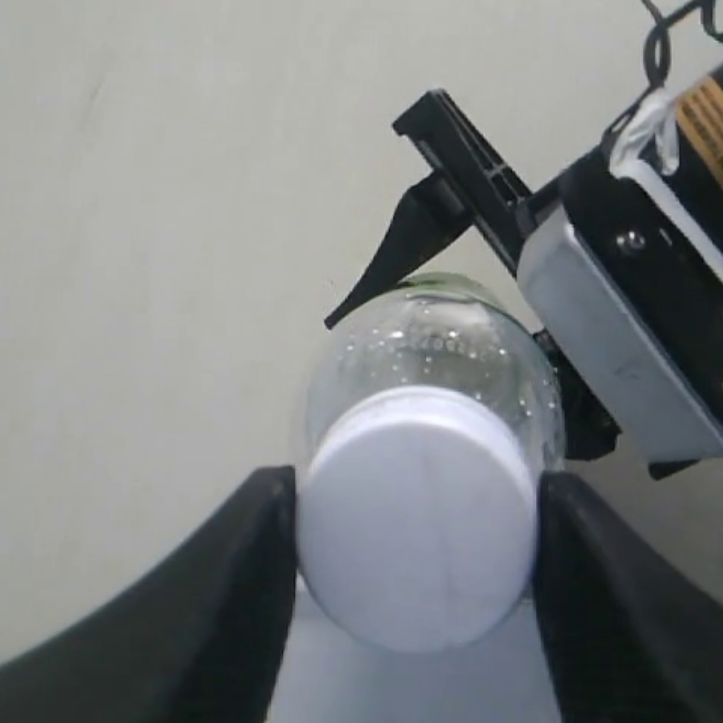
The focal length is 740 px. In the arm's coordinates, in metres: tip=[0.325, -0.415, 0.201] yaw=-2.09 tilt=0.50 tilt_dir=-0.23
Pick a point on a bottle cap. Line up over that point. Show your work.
Bottle cap: pixel (417, 535)
Spot straight below the gripper: (494, 454)
Offset right in the picture ≈ 0.002 m
Offset up in the picture ≈ 0.002 m
Picture right, in the arm's axes = (cos(yaw), sin(yaw)) = (cos(-2.09), sin(-2.09)) = (-0.496, -0.868)
Picture up, in the arm's axes = (-sin(yaw), cos(yaw)) = (0.868, -0.496)
Move = offset right * picture right + offset up * picture up = 0.002 * (-0.496, -0.868) + 0.002 * (0.868, -0.496) = (0.001, -0.003) m
Goal = tip + move = (0.325, -0.415) + (0.001, -0.003) = (0.326, -0.418) m
Length of the move = sqrt(0.001^2 + (-0.003)^2) = 0.003 m
Lined up before the move (within 0.02 m)? 0.003 < 0.02, so yes
